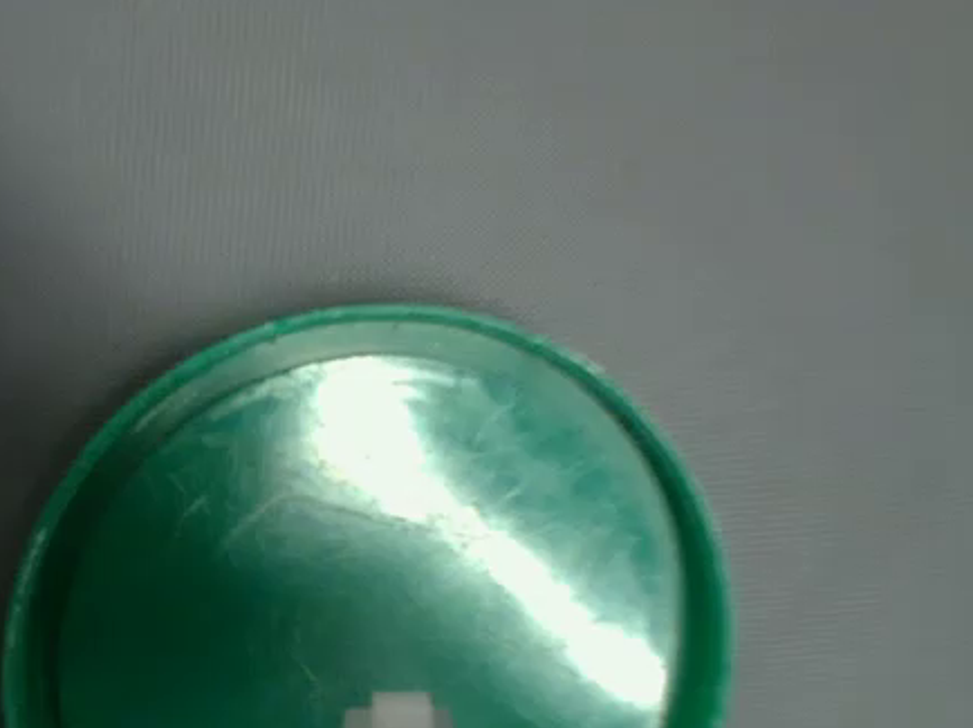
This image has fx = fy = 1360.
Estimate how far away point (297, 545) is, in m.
0.159
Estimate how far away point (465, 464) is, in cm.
15.9
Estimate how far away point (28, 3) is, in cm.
14.7
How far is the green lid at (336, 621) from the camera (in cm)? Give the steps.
Real size: about 8.5 cm
Edges: (3, 677), (720, 557)
Size in pixels = sqrt((720 - 3)^2 + (677 - 557)^2) = 727 px
Depth = focal length * real size / size in pixels = 1360 * 8.5 / 727 = 15.9 cm
